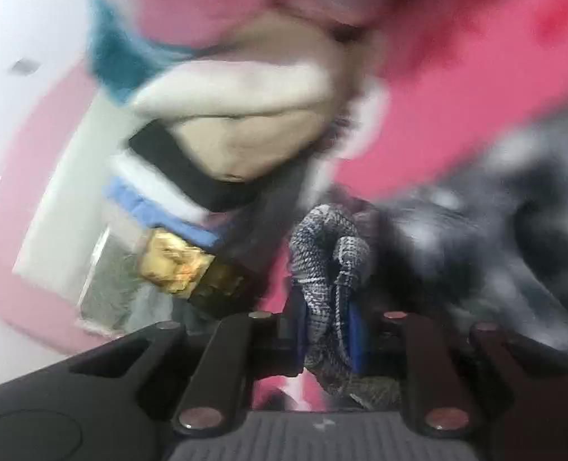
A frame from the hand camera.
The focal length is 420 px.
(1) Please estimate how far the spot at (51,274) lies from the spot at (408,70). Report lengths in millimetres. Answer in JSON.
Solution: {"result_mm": 1086}
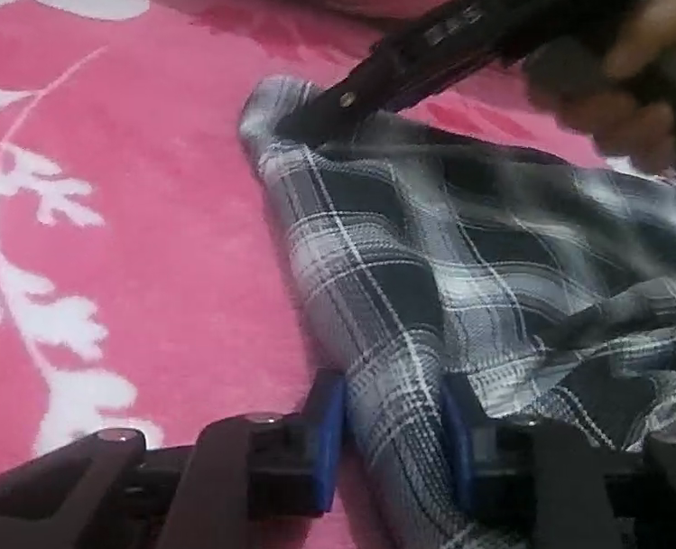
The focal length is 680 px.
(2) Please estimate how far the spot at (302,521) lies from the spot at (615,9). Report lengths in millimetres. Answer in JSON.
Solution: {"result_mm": 229}
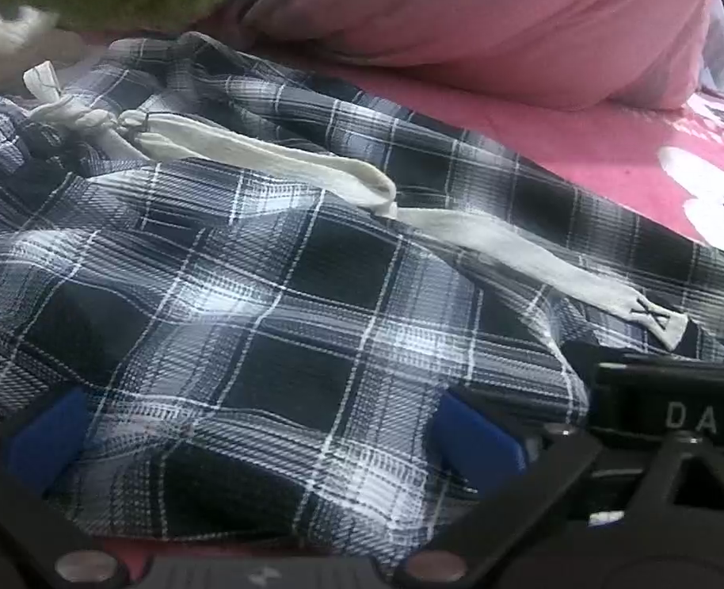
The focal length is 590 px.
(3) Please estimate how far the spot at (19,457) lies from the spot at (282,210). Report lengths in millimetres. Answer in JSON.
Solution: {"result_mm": 132}
